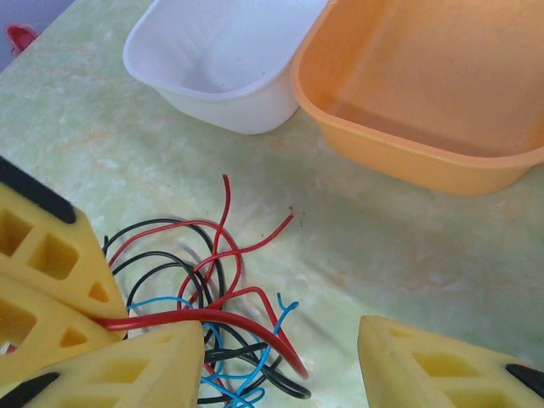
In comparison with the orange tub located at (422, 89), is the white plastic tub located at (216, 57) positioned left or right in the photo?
Left
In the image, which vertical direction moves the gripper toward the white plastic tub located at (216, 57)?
Up
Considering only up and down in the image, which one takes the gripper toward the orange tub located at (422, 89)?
Up
